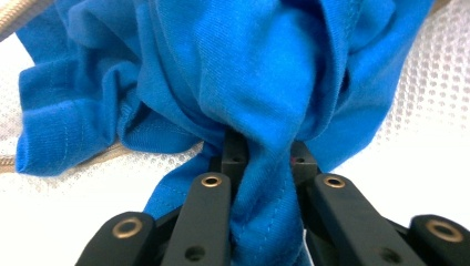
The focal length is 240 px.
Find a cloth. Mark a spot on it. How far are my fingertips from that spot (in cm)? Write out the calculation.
Where the fingertips would meet: pixel (255, 149), depth ≈ 11.4 cm
Cloth: pixel (249, 83), depth ≈ 7.4 cm
Forward = object depth − fingertip depth = 7.4 − 11.4 = -4.0 cm
Right of the fingertips ≈ -0.5 cm
Down from the fingertips ≈ -2.3 cm
Distance = √(forward² + right² + down²) = √((-4.0)² + (-0.5)² + (-2.3)²) = 4.6 cm
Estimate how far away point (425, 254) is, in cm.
5.4
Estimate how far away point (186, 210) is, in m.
0.06
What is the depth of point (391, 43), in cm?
9.9
